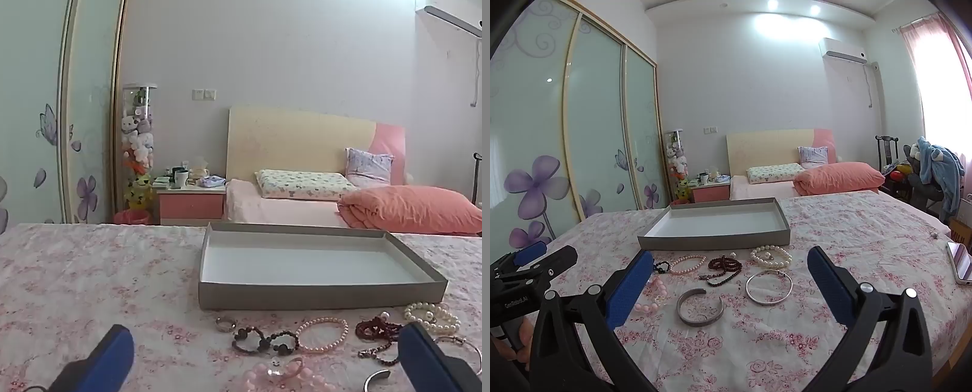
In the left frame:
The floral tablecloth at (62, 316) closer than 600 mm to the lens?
yes
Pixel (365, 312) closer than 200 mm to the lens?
no
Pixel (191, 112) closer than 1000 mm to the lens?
no
